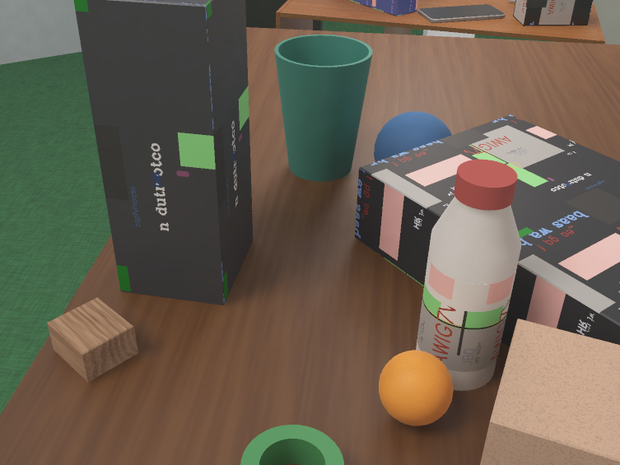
> Please report the distance between the lens and the box at [171, 132].
About 40.7 centimetres.
> Can you tell how far the cup at [322, 102] is from the camera?
Depth: 56.6 centimetres.
> Say the depth of the spot at [352, 17].
Looks like 138.9 centimetres.
